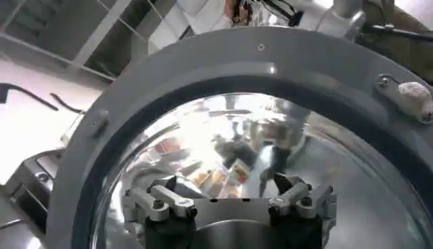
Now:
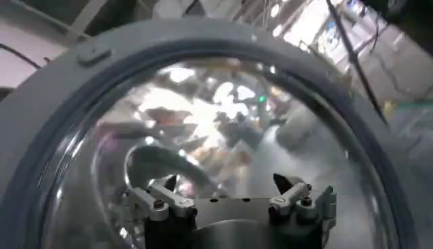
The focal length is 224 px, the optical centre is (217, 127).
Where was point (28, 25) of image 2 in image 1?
[35, 64]
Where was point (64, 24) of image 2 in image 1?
[66, 60]
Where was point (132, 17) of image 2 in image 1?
[129, 47]
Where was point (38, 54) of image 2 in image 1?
[45, 91]
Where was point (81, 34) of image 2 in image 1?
[82, 67]
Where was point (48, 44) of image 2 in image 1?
[52, 80]
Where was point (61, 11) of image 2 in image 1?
[64, 48]
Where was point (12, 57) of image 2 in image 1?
[23, 96]
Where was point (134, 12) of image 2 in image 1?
[131, 43]
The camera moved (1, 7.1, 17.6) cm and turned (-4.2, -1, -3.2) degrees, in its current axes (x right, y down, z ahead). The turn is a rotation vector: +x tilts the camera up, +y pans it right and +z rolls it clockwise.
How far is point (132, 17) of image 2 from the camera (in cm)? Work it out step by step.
In image 1: (129, 47)
Lens distortion: small
Without the rotation = (129, 47) rotated by (4.2, 1, 3.2) degrees = (136, 24)
Disparity in y = 24 - 17 = 7 px, too small to triangulate
Estimated depth ≈ 458.6 cm
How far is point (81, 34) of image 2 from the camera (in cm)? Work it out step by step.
In image 1: (82, 67)
Lens distortion: small
Without the rotation = (82, 67) rotated by (4.2, 1, 3.2) degrees = (88, 42)
Disparity in y = 42 - 34 = 8 px, too small to triangulate
Estimated depth ≈ 366.3 cm
